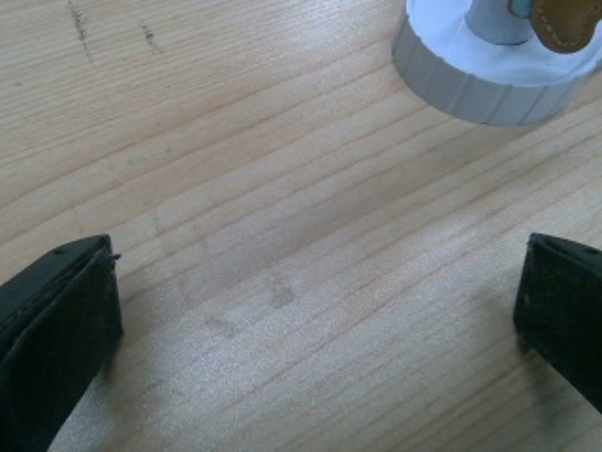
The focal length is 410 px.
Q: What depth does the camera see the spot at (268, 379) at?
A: About 0.090 m from the camera.
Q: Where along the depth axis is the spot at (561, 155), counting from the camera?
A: The spot at (561, 155) sits about 0.122 m away.
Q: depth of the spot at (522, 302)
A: Roughly 0.088 m.
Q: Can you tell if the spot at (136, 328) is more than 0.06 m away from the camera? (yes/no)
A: Yes
